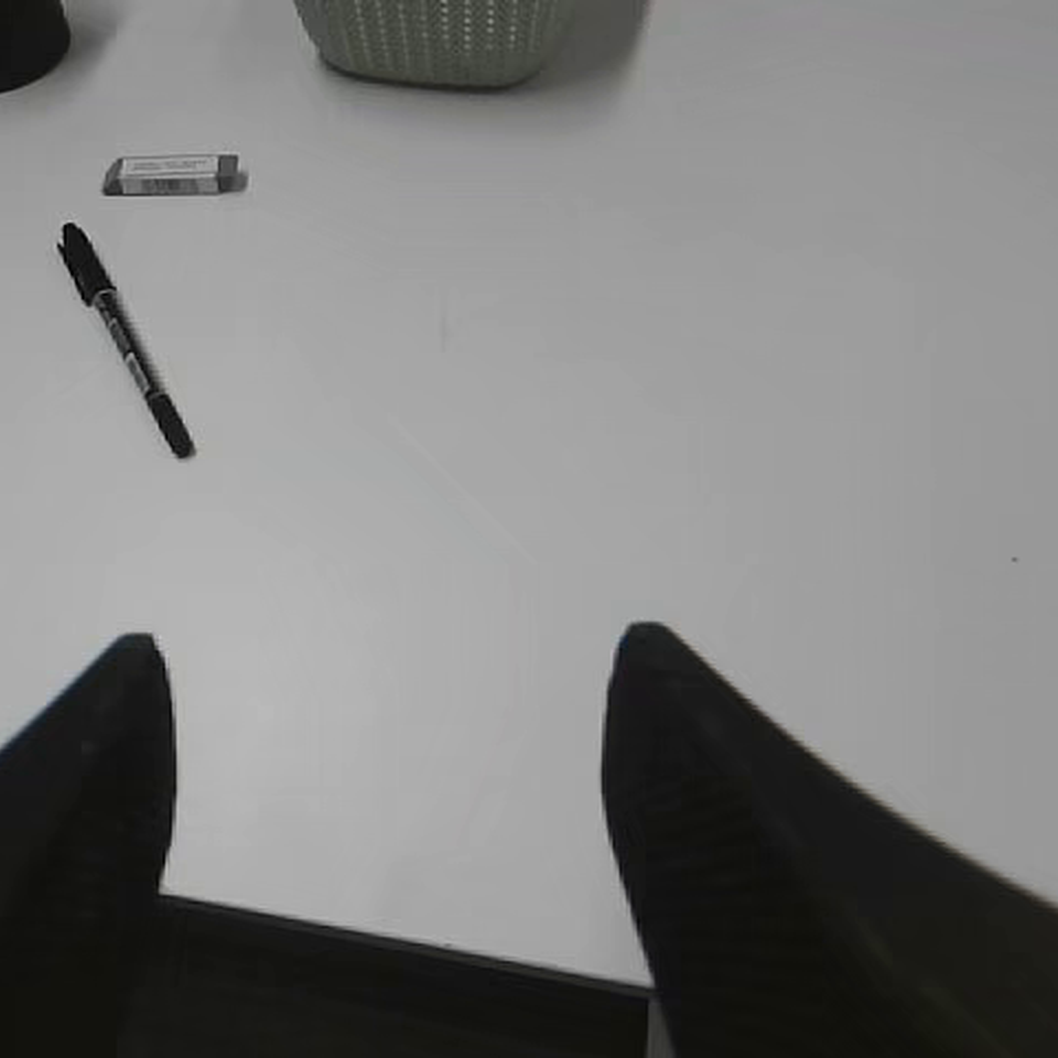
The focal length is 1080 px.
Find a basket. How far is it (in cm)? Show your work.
Pixel: (422, 42)
Opposite edges: (316, 44), (558, 44)
Span in the image = 558 − 316 = 242 px
Actual span ≈ 11.5 cm
Depth = focal length × actual span / span in the image = 1080 × 11.5 / 242 = 51.3 cm
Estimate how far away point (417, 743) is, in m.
0.346
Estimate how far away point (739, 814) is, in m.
0.083
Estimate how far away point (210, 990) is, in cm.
77.3
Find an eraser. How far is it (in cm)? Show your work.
Pixel: (166, 175)
Opposite edges: (106, 175), (239, 175)
Span in the image = 239 − 106 = 133 px
Actual span ≈ 6.1 cm
Depth = focal length × actual span / span in the image = 1080 × 6.1 / 133 = 49.5 cm
